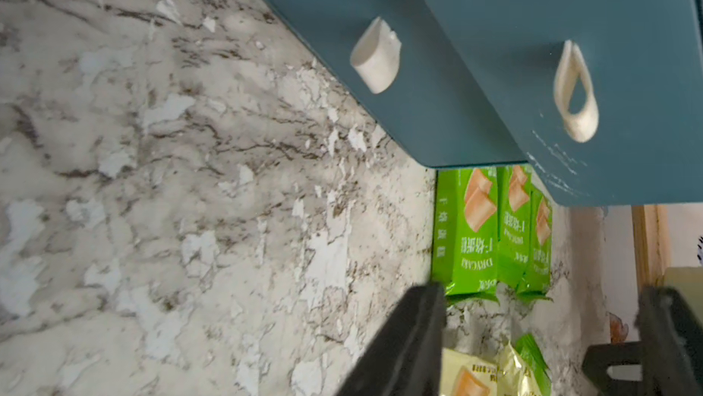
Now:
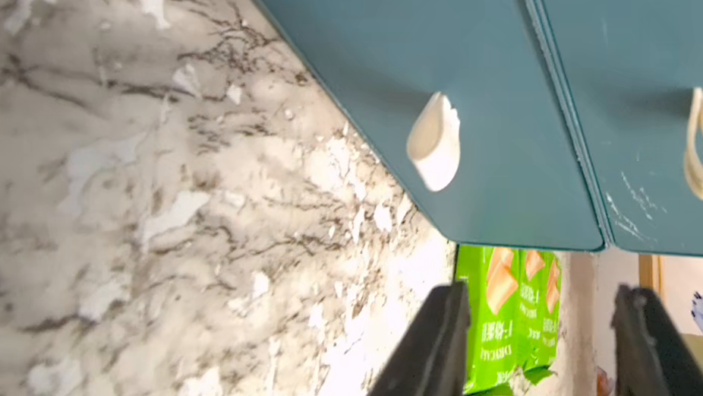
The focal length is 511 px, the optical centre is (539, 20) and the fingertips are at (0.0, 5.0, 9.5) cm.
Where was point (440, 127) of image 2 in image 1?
[377, 41]
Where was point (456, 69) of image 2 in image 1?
[384, 1]
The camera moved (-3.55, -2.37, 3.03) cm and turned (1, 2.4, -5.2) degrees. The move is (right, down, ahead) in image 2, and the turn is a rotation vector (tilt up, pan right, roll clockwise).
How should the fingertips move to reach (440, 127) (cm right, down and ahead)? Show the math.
Same point in image 1: (377, 41)
Lens distortion: small
Corrected for the turn = (377, 41) rotated by (-1, -2.4, 5.2) degrees = (351, 34)
Shift in y = 34 - 127 = -93 px
Pixels from centre = 34 - 20 = 14 px
Depth = (focal length × move down - pixels from centre × move ahead) / shift = (511 × (-2.37) - 14 × 3.03) / (-93) = (-1211.07 - 42.42) / (-93) = -1253.49 / (-93) = 13.5 cm
Right of the camera ≈ -2.6 cm
Down from the camera ≈ 2.6 cm
From the fingertips = (right, down, depth) - fingertips = (-2.6, 2.6, 13.5) - (0.0, 5.0, 9.5) = (-2.6, -2.4, 4.0) cm
Between the fingers? no
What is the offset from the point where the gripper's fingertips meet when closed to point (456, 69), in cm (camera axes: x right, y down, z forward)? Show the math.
Same point in image 1: (384, 1)
Lens distortion: small
Corrected for the turn = (384, 1) rotated by (-1, -2.4, 5.2) degrees = (362, -5)
Shift in x = 362 - 456 = -94 px
Pixels from centre = 362 - 539 = -177 px
Depth = (focal length × move right - pixels from centre × move ahead) / shift = (511 × (-3.55) - (-177) × 3.03) / (-94) = (-1814.05 - (-536.31)) / (-94) = -1277.74 / (-94) = 13.6 cm
Right of the camera = (x - centre x) × depth / focal length = (456 - 539) × 13.6 / 511 = -2.2 cm
Down from the camera = (y - centre y) × depth / focal length = (69 - 20) × 13.6 / 511 = 1.3 cm
From the fingertips = (right, down, depth) - fingertips = (-2.2, 1.3, 13.6) - (0.0, 5.0, 9.5) = (-2.2, -3.7, 4.1) cm
Between the fingers? no
